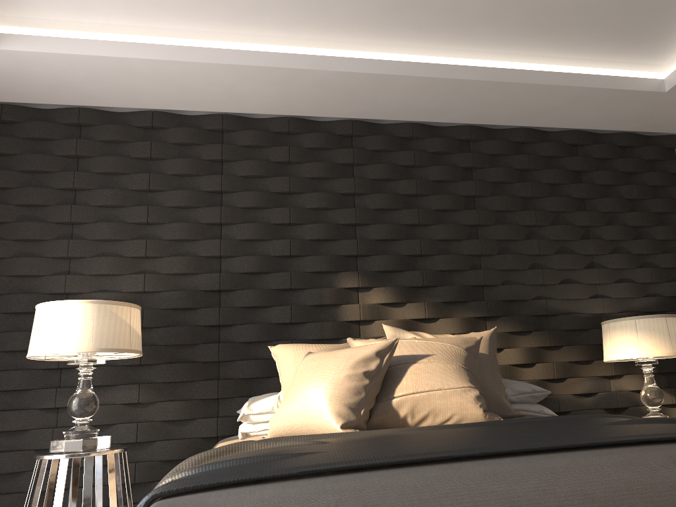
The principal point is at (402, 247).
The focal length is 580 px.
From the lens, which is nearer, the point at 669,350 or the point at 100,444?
the point at 100,444

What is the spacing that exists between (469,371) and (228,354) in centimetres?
145

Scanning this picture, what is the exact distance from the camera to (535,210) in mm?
3903

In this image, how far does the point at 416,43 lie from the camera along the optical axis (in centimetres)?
329

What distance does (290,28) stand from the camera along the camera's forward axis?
3.09 m

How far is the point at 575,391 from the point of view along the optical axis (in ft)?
11.8

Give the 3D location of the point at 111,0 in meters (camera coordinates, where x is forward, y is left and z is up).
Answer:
(2.80, 1.40, 1.19)

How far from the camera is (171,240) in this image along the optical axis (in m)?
3.33

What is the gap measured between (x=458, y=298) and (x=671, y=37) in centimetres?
197

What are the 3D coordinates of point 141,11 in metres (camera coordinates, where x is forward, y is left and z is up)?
(2.89, 1.29, 1.17)

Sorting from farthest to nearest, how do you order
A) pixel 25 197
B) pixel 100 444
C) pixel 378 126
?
1. pixel 378 126
2. pixel 25 197
3. pixel 100 444

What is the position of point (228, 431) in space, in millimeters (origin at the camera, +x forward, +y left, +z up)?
(3129, 934, -990)

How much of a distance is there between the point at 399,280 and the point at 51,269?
194 cm

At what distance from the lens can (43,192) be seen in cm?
323

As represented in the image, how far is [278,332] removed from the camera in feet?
10.9

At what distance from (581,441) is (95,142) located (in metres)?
3.11

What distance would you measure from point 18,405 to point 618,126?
4.03m

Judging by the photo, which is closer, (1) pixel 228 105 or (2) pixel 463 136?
(1) pixel 228 105

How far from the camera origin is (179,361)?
3193mm

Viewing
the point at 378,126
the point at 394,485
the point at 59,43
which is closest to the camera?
the point at 394,485

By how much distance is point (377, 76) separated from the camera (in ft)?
10.7

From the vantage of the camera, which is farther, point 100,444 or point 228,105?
point 228,105

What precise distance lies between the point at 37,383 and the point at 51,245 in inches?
29.1
